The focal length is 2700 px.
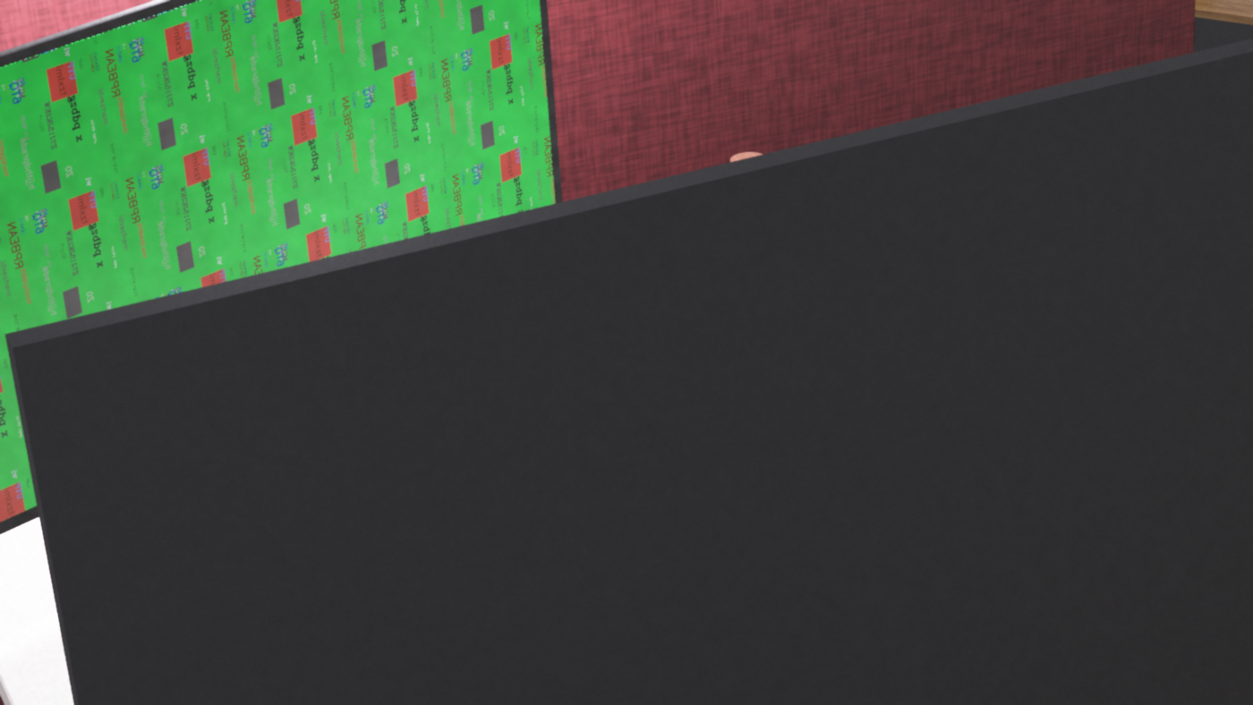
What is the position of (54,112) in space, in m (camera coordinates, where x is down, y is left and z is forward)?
(-0.183, 0.436, 2.059)

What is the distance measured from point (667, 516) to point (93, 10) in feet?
3.437

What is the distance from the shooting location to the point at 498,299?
1654 mm

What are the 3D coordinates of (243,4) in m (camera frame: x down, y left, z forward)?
(-0.277, 0.305, 2.152)

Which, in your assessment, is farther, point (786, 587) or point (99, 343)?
point (786, 587)

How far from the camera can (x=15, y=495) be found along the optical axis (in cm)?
214.2

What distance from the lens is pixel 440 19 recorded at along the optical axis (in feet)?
7.545

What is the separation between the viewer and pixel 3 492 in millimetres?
2133

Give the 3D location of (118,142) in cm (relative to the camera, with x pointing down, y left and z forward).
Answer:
(-16.4, 39.7, 210.9)

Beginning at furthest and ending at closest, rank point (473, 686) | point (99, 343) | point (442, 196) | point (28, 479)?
point (442, 196), point (28, 479), point (473, 686), point (99, 343)

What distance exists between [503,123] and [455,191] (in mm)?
76

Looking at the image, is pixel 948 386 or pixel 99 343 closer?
pixel 99 343

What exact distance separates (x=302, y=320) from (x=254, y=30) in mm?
621

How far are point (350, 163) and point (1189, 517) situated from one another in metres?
0.766

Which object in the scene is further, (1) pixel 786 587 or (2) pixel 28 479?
(2) pixel 28 479

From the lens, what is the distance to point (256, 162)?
86.96 inches

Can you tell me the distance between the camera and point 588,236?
166.2cm

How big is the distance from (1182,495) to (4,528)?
0.917 metres

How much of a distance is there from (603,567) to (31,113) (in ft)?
1.995

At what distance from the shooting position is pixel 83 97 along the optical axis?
2074mm

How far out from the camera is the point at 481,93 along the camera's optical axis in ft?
7.737

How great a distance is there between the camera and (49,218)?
82.11 inches

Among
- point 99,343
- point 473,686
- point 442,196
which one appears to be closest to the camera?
point 99,343
